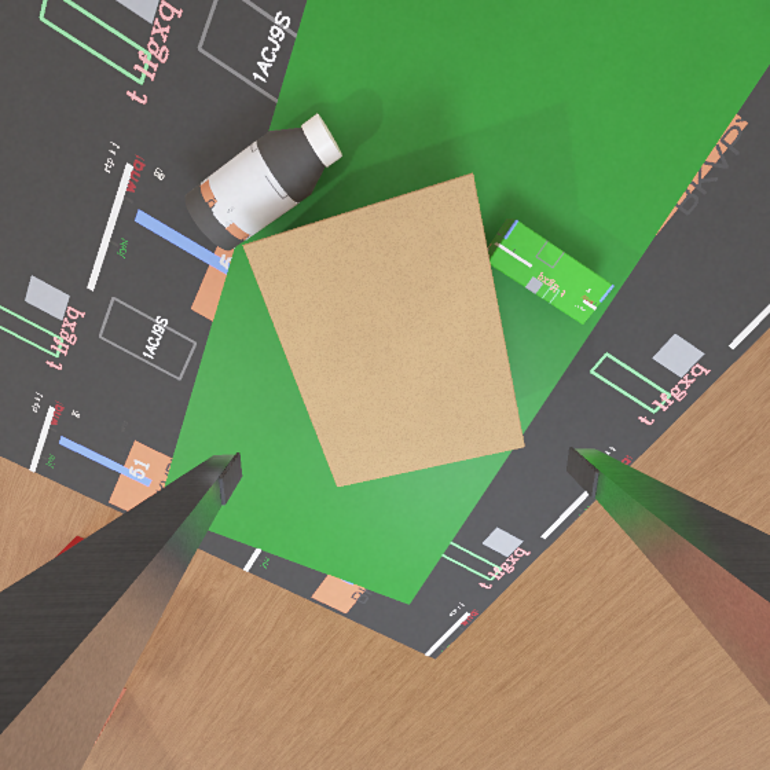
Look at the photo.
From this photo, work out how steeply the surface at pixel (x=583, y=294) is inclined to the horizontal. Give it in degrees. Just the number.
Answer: 0
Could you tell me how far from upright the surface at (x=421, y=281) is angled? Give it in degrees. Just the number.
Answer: 90
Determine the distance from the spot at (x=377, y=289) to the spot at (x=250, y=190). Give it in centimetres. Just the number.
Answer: 11
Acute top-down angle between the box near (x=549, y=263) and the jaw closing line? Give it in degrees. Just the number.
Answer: 30
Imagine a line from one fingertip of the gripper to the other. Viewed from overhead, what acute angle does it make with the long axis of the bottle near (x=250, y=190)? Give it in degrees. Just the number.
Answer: 31
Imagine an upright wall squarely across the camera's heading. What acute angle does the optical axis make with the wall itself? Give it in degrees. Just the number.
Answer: 23
